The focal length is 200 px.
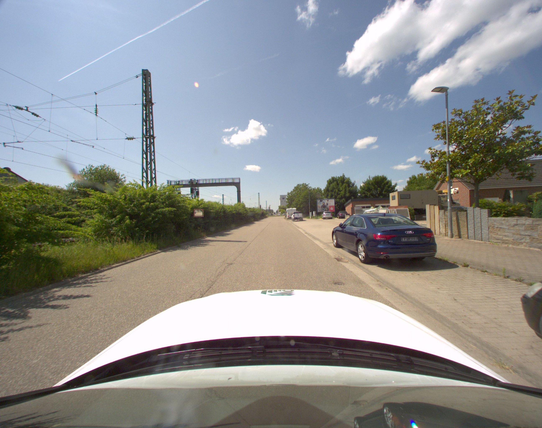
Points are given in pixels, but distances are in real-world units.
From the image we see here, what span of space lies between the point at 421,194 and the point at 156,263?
26288 millimetres

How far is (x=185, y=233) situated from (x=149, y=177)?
4.74 metres

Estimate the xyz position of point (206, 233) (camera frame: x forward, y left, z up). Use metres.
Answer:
(14.27, 4.81, -1.47)

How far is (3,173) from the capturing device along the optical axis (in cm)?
382

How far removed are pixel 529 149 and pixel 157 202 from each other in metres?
15.4

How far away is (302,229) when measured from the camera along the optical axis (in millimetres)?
18548

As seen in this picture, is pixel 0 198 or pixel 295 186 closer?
pixel 0 198

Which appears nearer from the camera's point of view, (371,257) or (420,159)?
(371,257)

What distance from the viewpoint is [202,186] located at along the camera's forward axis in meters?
44.8

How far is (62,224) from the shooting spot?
16.6ft

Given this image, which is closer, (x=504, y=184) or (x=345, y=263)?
(x=345, y=263)

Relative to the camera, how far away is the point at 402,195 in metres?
25.2

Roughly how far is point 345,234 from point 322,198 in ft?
146

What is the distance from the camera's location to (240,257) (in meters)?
7.13

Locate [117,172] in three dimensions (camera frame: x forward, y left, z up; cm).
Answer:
(3818, 2957, 747)

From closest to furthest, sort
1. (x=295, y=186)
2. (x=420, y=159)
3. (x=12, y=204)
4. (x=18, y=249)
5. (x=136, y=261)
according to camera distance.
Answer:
(x=12, y=204), (x=18, y=249), (x=136, y=261), (x=420, y=159), (x=295, y=186)

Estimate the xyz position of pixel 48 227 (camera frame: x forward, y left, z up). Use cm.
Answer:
(502, 559, -37)

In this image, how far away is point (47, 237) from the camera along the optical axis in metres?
5.14

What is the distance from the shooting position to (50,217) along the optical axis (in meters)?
4.75

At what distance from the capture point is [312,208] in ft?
192

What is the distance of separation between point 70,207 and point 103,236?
2.98 metres

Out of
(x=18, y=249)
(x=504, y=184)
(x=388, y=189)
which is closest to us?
(x=18, y=249)

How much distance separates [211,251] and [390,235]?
6514mm
